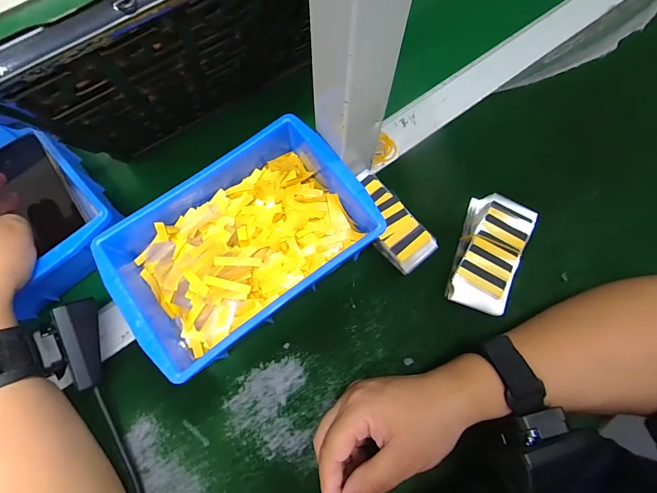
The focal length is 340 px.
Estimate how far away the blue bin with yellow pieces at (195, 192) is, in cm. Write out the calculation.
Opposite edges: (126, 323), (352, 173)
Physical size ≈ 23.4 cm
Size in pixels = √((352 - 126)² + (323 - 173)²) = 271 px
Distance from the camera = focal length · physical size / size in pixels = 340 · 23.4 / 271 = 29.4 cm
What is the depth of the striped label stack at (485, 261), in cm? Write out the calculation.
Opposite edges: (507, 198), (468, 307)
Physical size ≈ 10.4 cm
Size in pixels = √((507 - 468)² + (307 - 198)²) = 116 px
Distance from the camera = focal length · physical size / size in pixels = 340 · 10.4 / 116 = 30.5 cm
